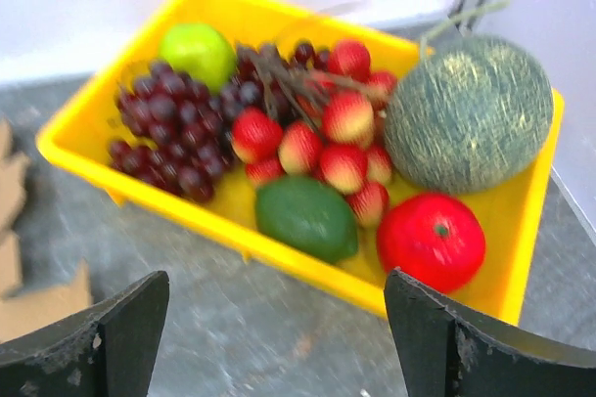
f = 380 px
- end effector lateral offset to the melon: Right 13 cm
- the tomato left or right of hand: Right
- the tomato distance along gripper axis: 8 cm
